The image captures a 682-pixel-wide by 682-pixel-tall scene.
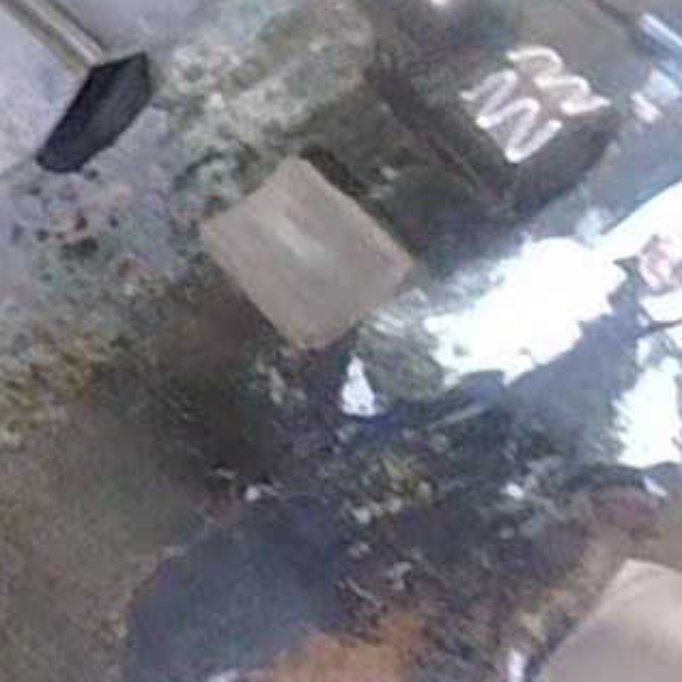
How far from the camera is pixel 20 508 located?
1.787 feet

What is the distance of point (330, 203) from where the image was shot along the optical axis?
56.6 centimetres

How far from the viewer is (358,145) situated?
0.612m

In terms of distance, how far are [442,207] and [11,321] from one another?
210 mm

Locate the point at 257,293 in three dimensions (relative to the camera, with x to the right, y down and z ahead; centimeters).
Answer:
(-3.8, -2.1, 55.8)

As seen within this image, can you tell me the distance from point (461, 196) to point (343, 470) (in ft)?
0.465

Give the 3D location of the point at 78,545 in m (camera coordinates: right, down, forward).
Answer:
(-0.116, 0.090, 0.535)

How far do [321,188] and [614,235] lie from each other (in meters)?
0.137

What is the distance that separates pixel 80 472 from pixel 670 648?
10.59 inches

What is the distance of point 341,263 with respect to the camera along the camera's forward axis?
0.559 m

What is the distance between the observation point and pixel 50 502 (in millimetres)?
544

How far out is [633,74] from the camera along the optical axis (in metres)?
0.620

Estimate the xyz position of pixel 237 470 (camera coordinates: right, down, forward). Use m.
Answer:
(-0.046, 0.057, 0.547)

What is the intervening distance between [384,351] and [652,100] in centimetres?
18.0

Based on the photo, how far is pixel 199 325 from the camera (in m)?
0.578

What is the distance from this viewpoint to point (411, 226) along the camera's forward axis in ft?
1.939

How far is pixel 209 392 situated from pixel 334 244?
8.8 cm

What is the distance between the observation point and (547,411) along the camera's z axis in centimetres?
55.3
